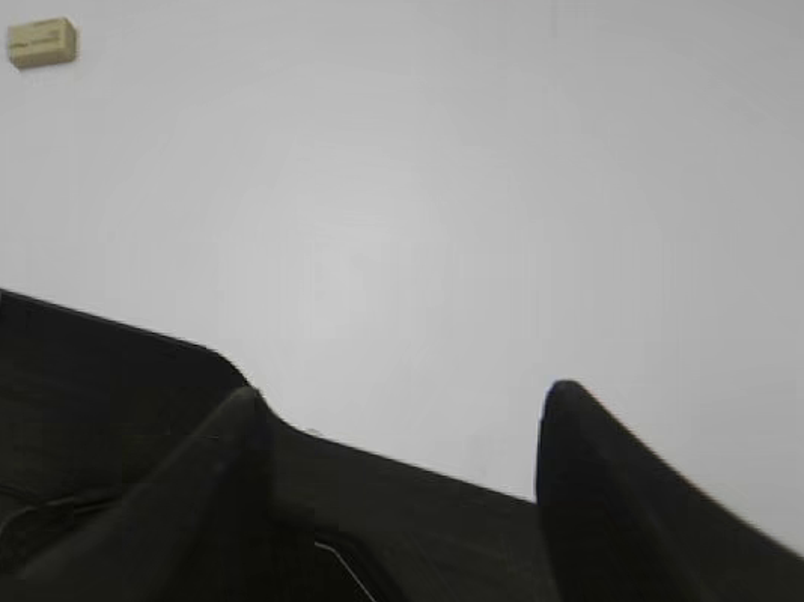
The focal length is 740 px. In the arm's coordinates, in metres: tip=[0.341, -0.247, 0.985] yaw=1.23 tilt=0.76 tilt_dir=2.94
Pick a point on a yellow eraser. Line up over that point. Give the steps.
Yellow eraser: pixel (41, 42)
Where the gripper would land: (481, 521)
Offset right in the picture: about -0.211 m
Offset up in the picture: about 0.233 m
Picture right, in the arm's axes = (cos(yaw), sin(yaw)) = (cos(1.23), sin(1.23)) = (0.334, 0.942)
Picture up, in the arm's axes = (-sin(yaw), cos(yaw)) = (-0.942, 0.334)
Move = offset right * picture right + offset up * picture up = -0.211 * (0.334, 0.942) + 0.233 * (-0.942, 0.334) = (-0.290, -0.121) m
Goal = tip + move = (0.341, -0.247) + (-0.290, -0.121) = (0.051, -0.368) m
Distance to move = sqrt((-0.290)^2 + (-0.121)^2) = 0.314 m
Already lined up (within 0.02 m)? 0.314 >= 0.02, so no
